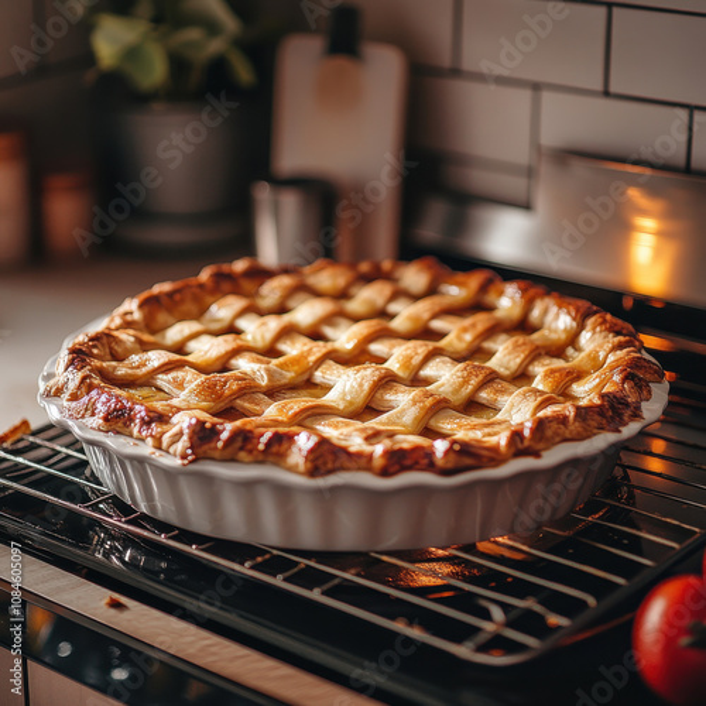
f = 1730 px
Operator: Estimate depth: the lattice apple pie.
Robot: 31.2 in.
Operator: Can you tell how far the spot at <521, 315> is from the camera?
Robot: 34.3 in.
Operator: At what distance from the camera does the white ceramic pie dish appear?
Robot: 28.1 in.
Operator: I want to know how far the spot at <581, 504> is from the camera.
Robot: 30.1 in.
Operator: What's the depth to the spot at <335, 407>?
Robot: 30.2 in.
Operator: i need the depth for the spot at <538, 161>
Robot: 37.8 in.
